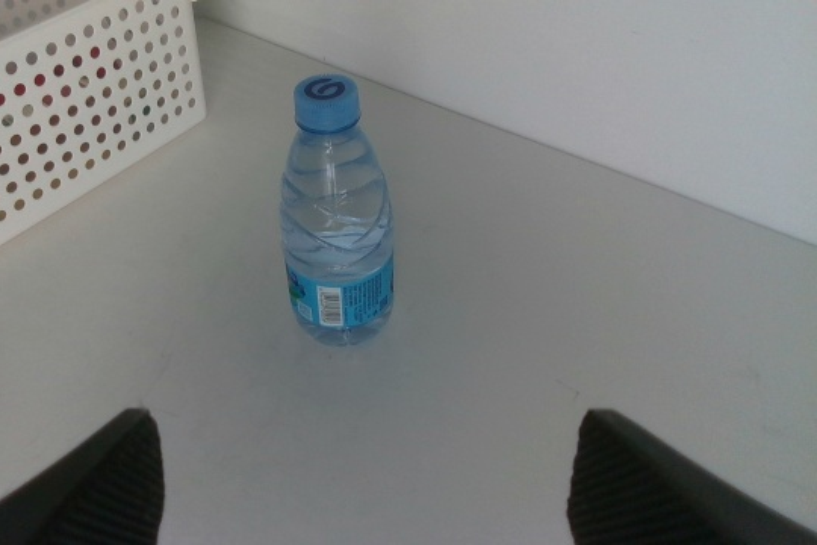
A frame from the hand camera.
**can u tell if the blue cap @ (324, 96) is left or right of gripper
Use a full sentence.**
To line up with the blue cap @ (324, 96), the gripper must shift left.

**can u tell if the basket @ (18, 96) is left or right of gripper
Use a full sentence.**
To line up with the basket @ (18, 96), the gripper must shift left.

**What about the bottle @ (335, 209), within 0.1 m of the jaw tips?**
nope

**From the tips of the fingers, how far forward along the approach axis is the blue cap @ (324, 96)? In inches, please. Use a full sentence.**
For the fingertips to be even with the blue cap @ (324, 96), the arm must advance 9.4 in.

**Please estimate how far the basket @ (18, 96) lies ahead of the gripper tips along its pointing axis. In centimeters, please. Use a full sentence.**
To be level with the basket @ (18, 96), the gripper must still advance 37.0 cm.

